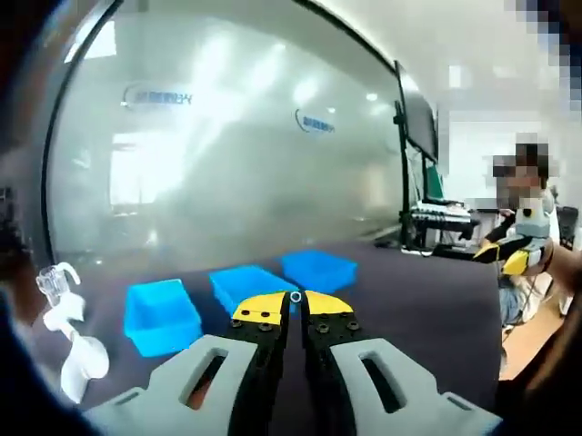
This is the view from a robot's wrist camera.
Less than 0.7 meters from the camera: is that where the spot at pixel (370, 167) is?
no
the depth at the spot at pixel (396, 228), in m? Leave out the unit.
1.37
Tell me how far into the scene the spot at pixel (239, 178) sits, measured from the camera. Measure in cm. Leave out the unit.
59
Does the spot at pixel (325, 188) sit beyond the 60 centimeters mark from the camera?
yes
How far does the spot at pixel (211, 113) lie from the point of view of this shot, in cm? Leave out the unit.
50
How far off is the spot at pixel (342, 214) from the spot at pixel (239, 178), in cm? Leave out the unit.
53
